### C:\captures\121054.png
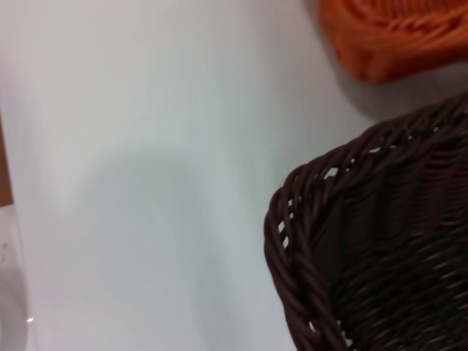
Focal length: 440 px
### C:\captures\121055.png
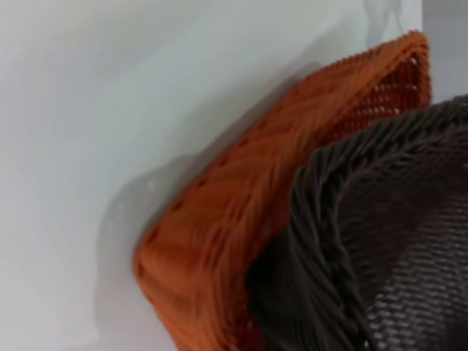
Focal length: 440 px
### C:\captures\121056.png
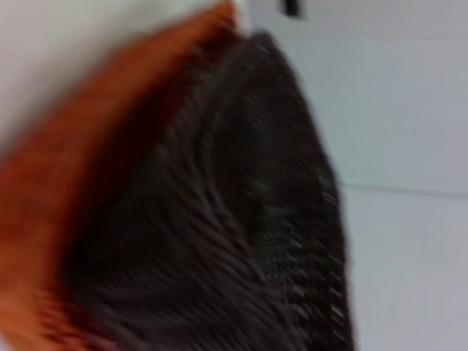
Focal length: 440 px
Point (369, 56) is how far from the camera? roughly 691mm
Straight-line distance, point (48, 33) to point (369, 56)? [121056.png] roughly 532mm
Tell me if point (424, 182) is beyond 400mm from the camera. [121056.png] yes
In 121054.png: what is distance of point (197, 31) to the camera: roughly 282mm
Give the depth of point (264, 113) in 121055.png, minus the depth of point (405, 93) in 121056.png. -361mm
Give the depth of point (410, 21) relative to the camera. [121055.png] roughly 546mm
